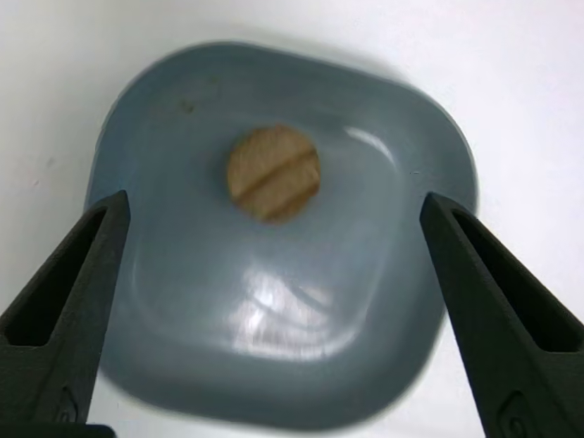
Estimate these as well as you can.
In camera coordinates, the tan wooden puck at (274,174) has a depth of 161 mm.
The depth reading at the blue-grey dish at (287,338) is 193 mm.
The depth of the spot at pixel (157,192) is 174 mm.
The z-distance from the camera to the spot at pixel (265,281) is 189 mm.
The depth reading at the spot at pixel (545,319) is 86 mm.
